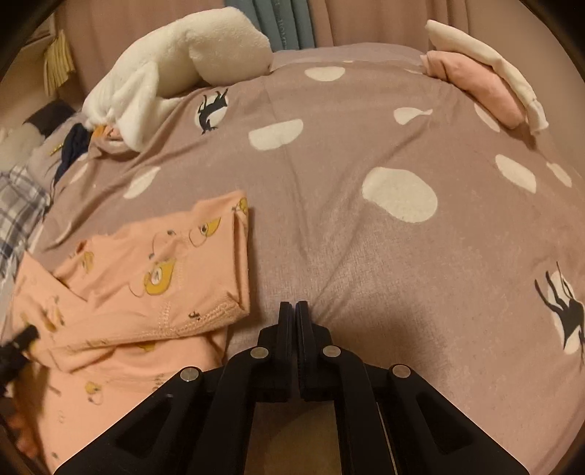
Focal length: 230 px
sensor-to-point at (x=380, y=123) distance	20 cm
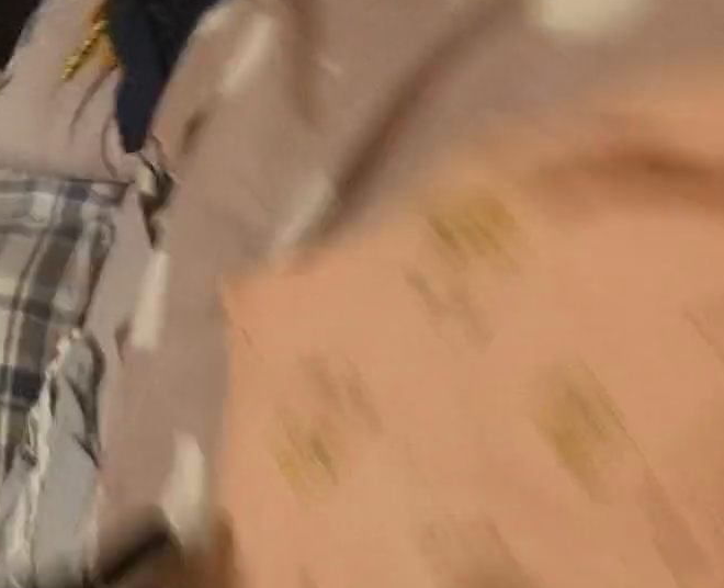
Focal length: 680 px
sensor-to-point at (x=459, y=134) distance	25 cm
